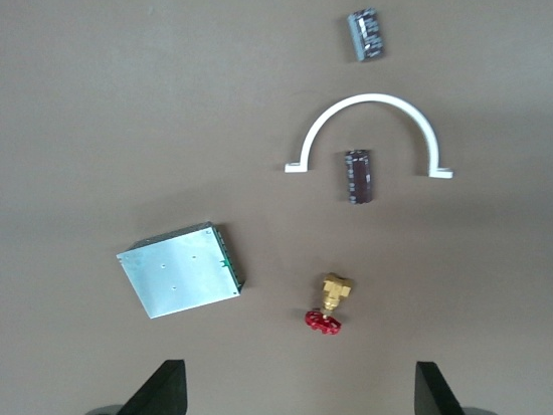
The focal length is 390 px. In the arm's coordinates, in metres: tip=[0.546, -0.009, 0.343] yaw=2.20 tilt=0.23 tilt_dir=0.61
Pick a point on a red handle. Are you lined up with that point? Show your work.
Red handle: at (316, 321)
Spot straight below the gripper: (317, 198)
Gap right in the image ≈ -0.005 m
Gap up in the image ≈ -0.162 m
Image right, in the arm's axes = (cos(yaw), sin(yaw)) = (cos(2.20), sin(2.20)) = (-0.589, 0.808)
Image up, in the arm's axes = (-sin(yaw), cos(yaw)) = (-0.808, -0.589)
Move = gap right × image right + gap up × image up = -0.005 × (-0.589, 0.808) + (-0.162) × (-0.808, -0.589) = (0.134, 0.091) m
New position = tip + move = (0.546, -0.009) + (0.134, 0.091) = (0.680, 0.082) m
Distance to move = √(0.134² + 0.091²) = 0.162 m
Lined up (within 0.02 m)? 0.162 ≥ 0.02, so no
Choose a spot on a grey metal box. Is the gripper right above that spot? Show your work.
Grey metal box: at (179, 270)
Spot straight below the gripper: (317, 198)
Gap right in the image ≈ -0.176 m
Gap up in the image ≈ -0.082 m
Image right, in the arm's axes = (cos(yaw), sin(yaw)) = (cos(2.20), sin(2.20)) = (-0.589, 0.808)
Image up, in the arm's axes = (-sin(yaw), cos(yaw)) = (-0.808, -0.589)
Move = gap right × image right + gap up × image up = -0.176 × (-0.589, 0.808) + (-0.082) × (-0.808, -0.589) = (0.170, -0.094) m
New position = tip + move = (0.546, -0.009) + (0.170, -0.094) = (0.716, -0.103) m
Distance to move = √(0.170² + (-0.094)²) = 0.194 m
Lined up (within 0.02 m)? 0.194 ≥ 0.02, so no
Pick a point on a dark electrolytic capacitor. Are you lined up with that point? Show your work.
Dark electrolytic capacitor: at (358, 166)
Spot straight below the gripper: (317, 198)
Gap right in the image ≈ 0.050 m
Gap up in the image ≈ 0.044 m
Image right, in the arm's axes = (cos(yaw), sin(yaw)) = (cos(2.20), sin(2.20)) = (-0.589, 0.808)
Image up, in the arm's axes = (-sin(yaw), cos(yaw)) = (-0.808, -0.589)
Move = gap right × image right + gap up × image up = 0.050 × (-0.589, 0.808) + 0.044 × (-0.808, -0.589) = (-0.065, 0.014) m
New position = tip + move = (0.546, -0.009) + (-0.065, 0.014) = (0.481, 0.005) m
Distance to move = √((-0.065)² + 0.014²) = 0.066 m
Lined up (within 0.02 m)? 0.066 ≥ 0.02, so no
